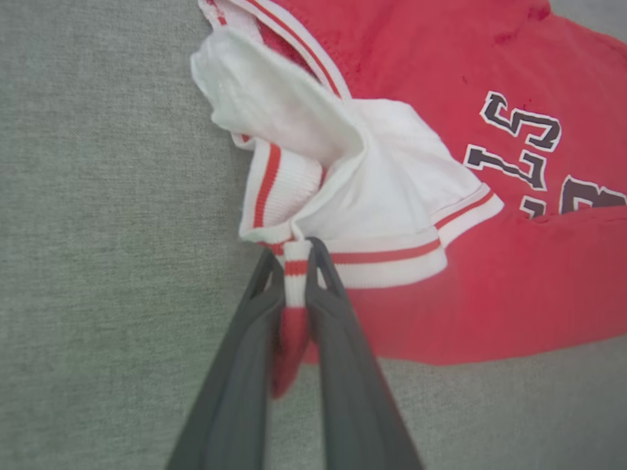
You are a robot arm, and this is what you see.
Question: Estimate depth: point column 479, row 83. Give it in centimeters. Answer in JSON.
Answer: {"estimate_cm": 19.0}

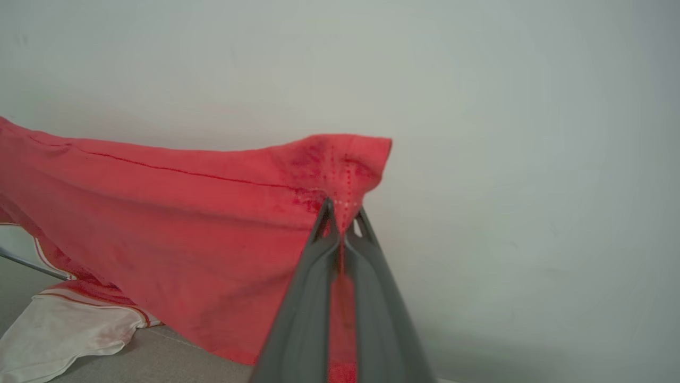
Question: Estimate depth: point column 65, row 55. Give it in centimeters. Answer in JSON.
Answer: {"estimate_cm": 23.2}

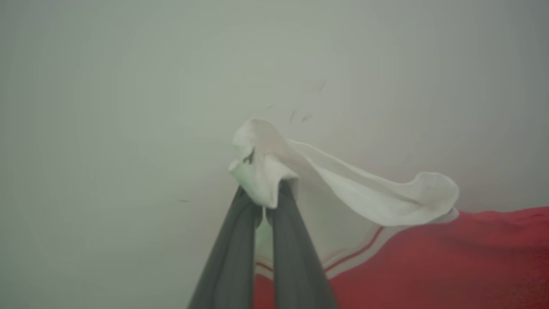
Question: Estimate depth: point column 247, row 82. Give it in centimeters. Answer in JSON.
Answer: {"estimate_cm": 20.2}

